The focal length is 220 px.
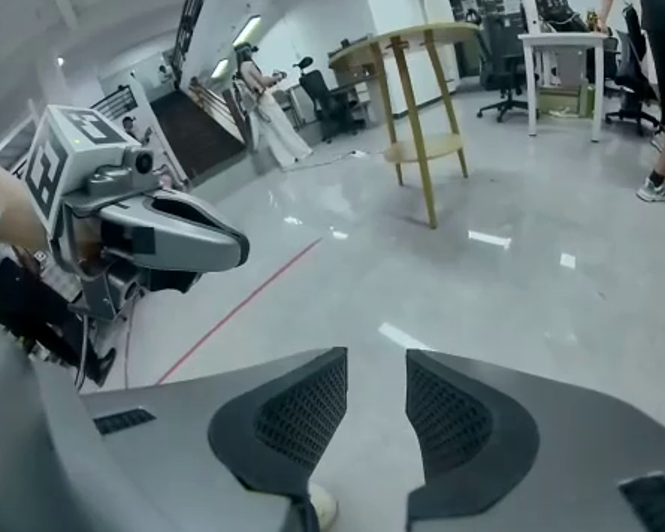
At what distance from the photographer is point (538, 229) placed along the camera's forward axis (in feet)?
2.030

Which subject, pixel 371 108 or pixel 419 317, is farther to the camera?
pixel 371 108

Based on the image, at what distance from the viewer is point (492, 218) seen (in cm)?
76.1

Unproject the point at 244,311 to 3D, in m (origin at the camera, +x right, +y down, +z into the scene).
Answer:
(-0.381, 0.198, 0.979)

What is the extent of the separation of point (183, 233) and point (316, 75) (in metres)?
3.531

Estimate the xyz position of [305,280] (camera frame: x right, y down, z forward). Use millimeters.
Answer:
(-113, 60, 967)

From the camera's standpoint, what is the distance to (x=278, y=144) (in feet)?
8.978

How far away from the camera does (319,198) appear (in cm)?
157.5

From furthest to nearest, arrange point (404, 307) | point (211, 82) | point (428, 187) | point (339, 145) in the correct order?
point (211, 82), point (339, 145), point (428, 187), point (404, 307)

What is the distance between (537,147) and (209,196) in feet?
11.189

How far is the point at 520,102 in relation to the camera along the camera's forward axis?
1.455 m

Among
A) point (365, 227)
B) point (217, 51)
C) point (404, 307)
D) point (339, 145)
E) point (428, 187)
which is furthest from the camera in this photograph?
point (217, 51)

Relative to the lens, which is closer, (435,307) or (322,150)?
(435,307)

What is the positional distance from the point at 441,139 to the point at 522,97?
2.087 meters

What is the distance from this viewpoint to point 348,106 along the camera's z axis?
9.839 feet

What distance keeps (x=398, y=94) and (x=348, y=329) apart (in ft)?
11.208

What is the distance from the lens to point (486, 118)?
5.677 ft

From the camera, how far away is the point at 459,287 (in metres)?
0.630

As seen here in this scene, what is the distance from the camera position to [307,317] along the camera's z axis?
0.812m

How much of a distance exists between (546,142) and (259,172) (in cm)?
323.2

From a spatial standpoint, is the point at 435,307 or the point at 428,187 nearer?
the point at 435,307

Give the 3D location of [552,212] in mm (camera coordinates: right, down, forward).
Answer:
(881, -196, 634)

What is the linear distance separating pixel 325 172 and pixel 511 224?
1.669 m
